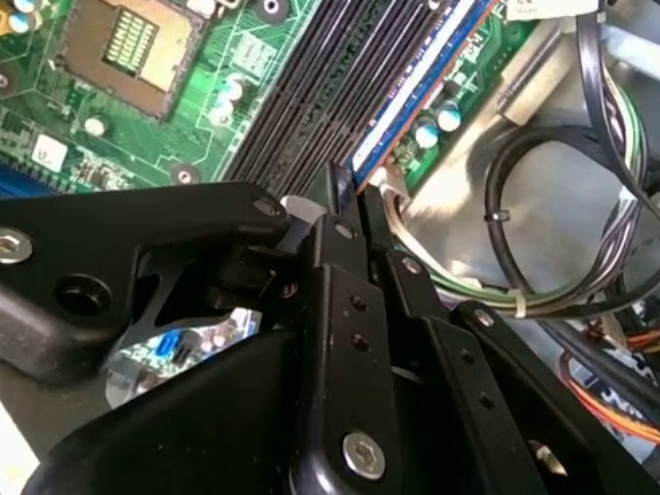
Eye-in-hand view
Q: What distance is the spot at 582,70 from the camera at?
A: 152 millimeters
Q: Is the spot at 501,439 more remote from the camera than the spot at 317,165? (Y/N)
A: N
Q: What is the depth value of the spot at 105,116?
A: 198 millimeters
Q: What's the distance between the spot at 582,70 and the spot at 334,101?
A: 80 millimeters
